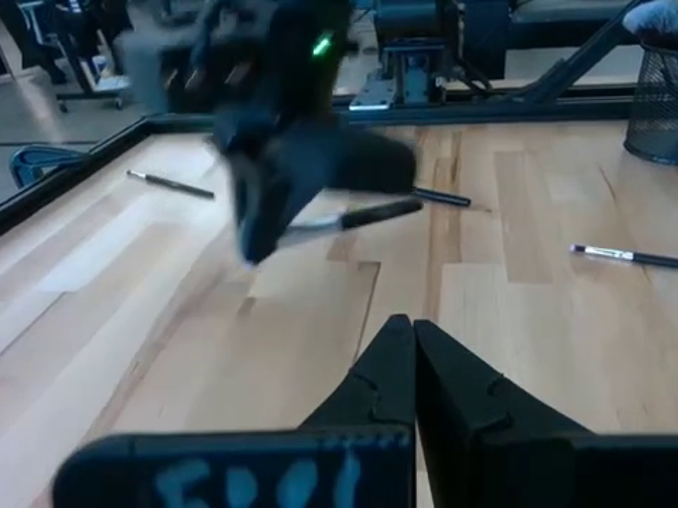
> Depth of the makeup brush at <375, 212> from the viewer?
0.376 metres
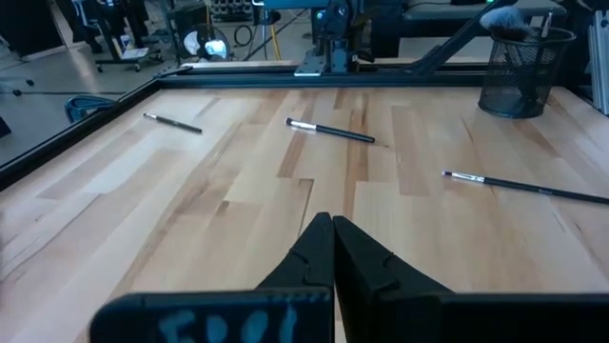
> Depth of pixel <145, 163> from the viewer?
0.385 metres
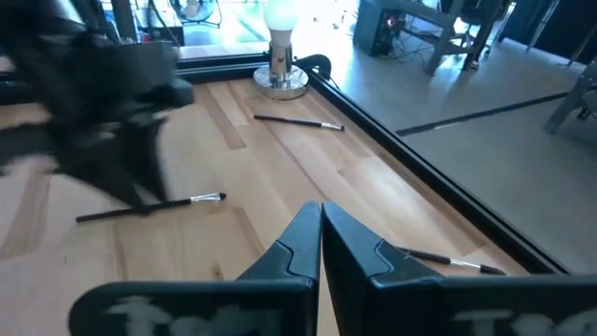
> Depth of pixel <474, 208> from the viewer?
0.346 metres
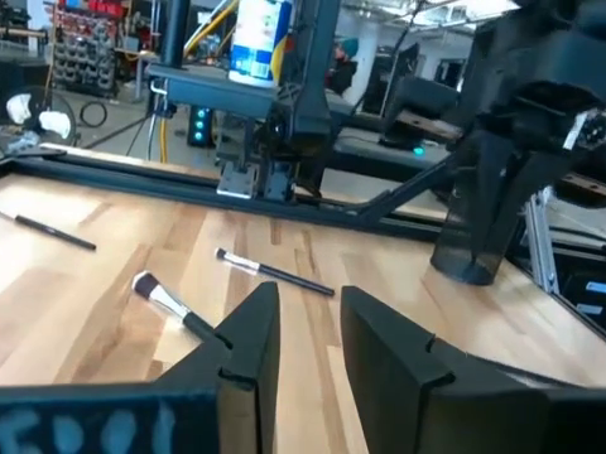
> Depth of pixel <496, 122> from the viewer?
0.328 metres
